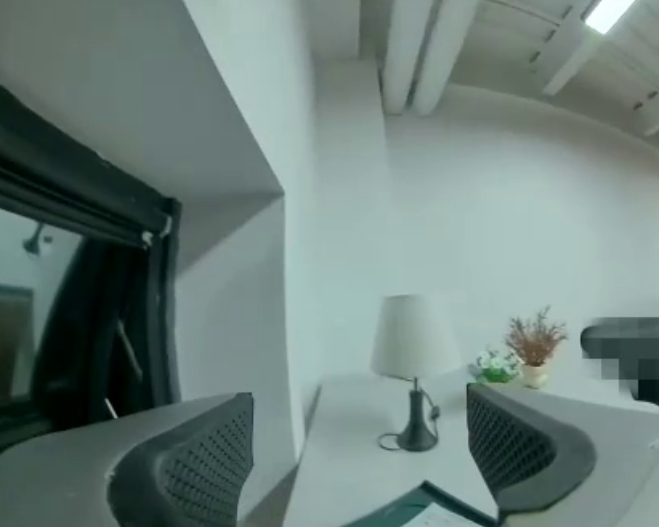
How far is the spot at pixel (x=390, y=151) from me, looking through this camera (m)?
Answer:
1.329 m
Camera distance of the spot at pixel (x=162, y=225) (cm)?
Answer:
47.8 cm
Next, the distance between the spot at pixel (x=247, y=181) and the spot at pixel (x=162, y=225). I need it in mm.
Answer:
213 mm
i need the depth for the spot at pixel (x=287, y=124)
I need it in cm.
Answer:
56.2 cm
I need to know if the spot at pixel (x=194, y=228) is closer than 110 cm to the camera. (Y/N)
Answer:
Y
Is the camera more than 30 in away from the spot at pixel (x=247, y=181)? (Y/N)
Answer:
N
